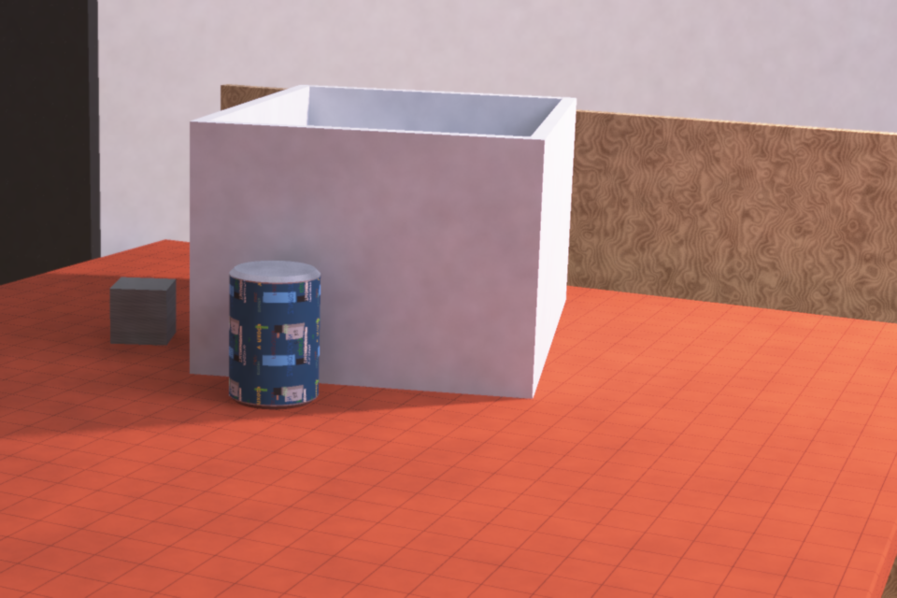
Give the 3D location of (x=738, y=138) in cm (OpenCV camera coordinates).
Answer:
(34.0, -18.8, 184.5)

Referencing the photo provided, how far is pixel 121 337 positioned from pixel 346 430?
0.33 m

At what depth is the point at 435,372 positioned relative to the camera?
52.74 inches

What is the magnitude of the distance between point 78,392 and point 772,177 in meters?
0.90

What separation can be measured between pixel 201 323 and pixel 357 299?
14.0cm

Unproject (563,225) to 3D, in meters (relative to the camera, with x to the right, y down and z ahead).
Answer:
(0.118, -0.075, 1.605)

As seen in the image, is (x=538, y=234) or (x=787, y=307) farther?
(x=787, y=307)

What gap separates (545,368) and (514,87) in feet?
12.53

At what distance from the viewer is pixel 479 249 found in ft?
4.30

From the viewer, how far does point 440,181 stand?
130.5cm

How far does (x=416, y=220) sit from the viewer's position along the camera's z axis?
1.31 meters

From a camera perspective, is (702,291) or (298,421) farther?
(702,291)

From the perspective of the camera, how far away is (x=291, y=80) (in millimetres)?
4842

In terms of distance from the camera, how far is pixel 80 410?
49.31 inches

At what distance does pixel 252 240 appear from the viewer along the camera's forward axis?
4.391ft

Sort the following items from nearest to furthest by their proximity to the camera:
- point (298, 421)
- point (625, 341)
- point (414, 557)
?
point (414, 557) → point (298, 421) → point (625, 341)

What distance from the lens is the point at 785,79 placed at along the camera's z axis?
5622mm
